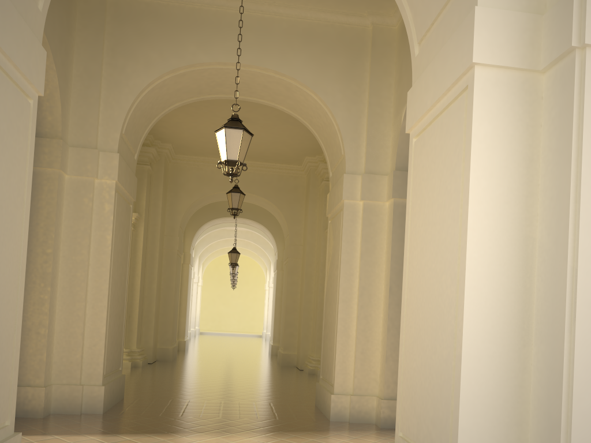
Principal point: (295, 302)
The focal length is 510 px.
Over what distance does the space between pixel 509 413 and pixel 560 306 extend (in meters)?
0.87

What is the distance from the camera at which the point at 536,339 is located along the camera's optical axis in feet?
12.2

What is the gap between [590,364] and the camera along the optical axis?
3.38 metres

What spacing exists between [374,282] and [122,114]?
4748mm

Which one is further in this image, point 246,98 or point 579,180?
point 246,98

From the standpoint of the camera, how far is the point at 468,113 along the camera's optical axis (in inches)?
150

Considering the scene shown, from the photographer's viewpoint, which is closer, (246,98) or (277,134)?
(246,98)

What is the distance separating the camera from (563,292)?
345cm

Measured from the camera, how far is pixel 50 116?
727 cm

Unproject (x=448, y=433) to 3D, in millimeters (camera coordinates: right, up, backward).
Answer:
(1162, -997, -3834)

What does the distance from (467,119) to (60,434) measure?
5.79 metres

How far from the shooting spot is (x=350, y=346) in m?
8.18

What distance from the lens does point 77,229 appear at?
7.62 metres

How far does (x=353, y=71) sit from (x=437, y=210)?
4988mm

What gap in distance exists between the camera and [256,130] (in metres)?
13.6

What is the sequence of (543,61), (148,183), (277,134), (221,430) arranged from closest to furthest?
(543,61) < (221,430) < (277,134) < (148,183)

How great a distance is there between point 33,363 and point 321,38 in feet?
22.0

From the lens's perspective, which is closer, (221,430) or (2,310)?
(2,310)

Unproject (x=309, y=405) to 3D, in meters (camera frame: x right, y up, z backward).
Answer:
(0.25, -1.93, -9.44)

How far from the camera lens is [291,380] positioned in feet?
42.6

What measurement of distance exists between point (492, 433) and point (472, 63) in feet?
8.97

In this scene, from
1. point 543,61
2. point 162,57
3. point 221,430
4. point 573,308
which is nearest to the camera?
point 573,308

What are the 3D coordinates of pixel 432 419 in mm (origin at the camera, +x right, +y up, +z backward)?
(1126, -966, -4153)
